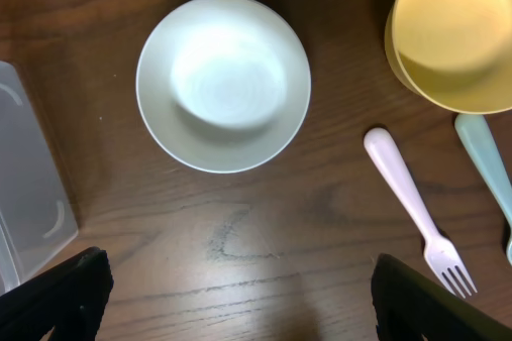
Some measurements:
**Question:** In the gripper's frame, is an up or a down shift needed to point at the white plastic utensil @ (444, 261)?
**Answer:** Down.

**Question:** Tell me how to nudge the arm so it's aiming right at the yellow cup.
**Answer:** 7.1 in right, then 2.3 in up.

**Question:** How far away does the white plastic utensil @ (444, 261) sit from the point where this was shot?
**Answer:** 10.9 in.

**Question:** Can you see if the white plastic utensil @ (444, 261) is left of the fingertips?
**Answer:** No.

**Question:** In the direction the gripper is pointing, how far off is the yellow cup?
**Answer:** 7.7 in.

